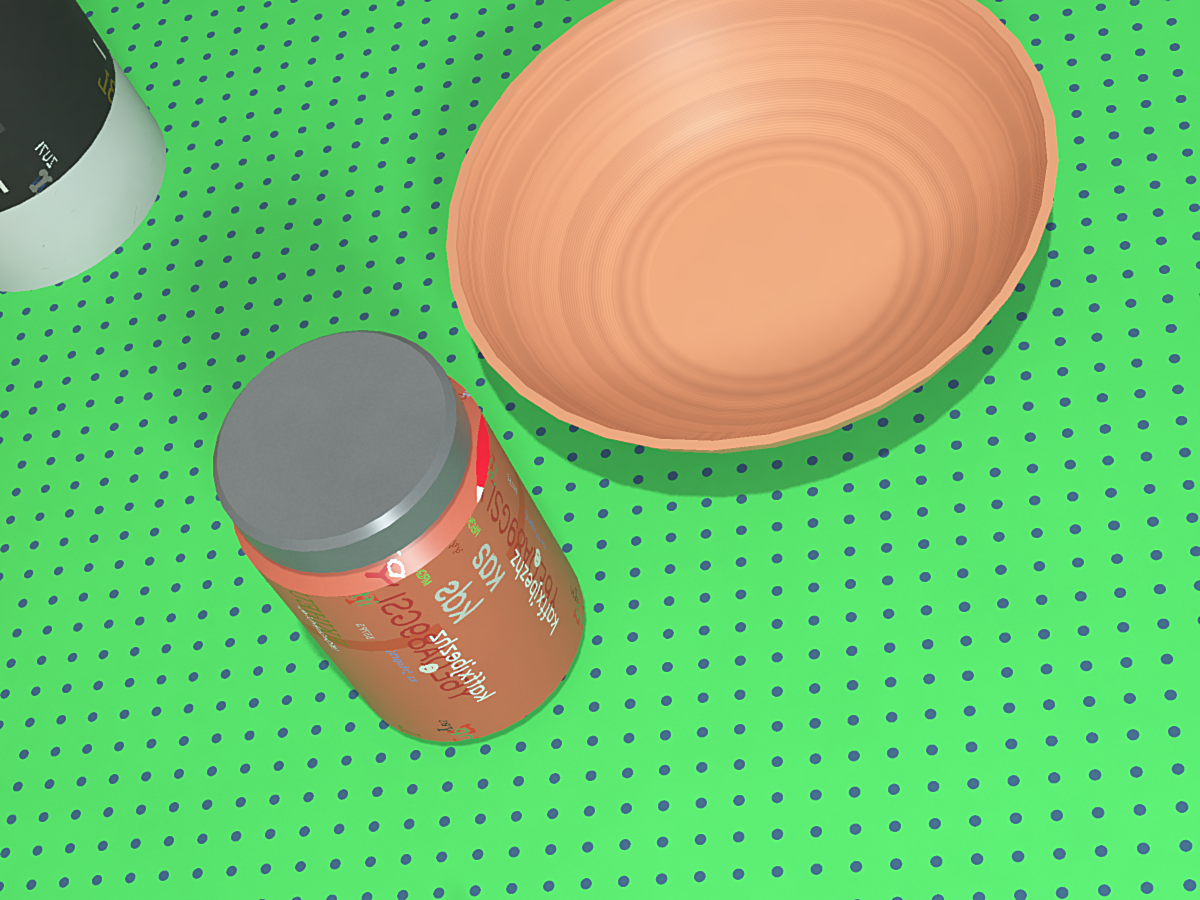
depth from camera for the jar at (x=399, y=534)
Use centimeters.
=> That's 54.8 cm.
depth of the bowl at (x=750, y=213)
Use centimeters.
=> 70.0 cm from the camera.
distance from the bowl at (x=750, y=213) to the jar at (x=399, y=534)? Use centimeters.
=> Best guess: 20.2 cm.
